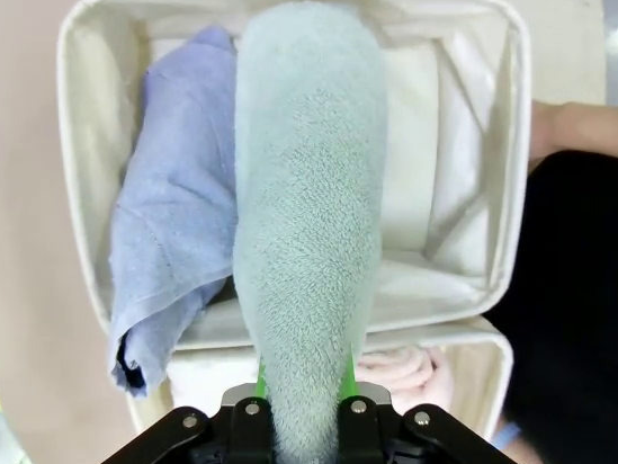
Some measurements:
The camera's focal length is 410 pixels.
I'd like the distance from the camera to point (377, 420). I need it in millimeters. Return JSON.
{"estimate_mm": 96}
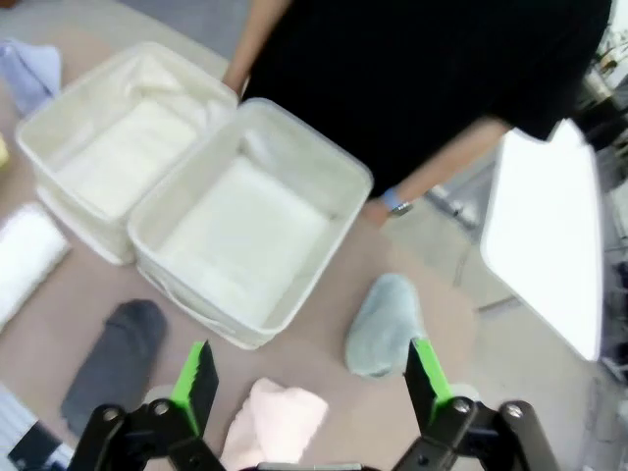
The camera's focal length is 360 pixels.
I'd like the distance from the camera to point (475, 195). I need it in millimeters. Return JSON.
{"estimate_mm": 2011}
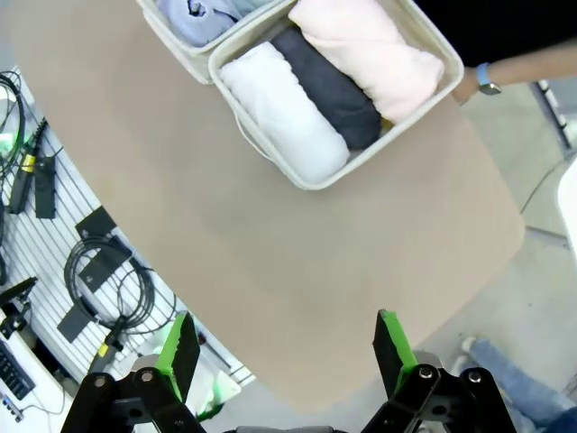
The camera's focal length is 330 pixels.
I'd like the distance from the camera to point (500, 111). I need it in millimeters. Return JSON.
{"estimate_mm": 1401}
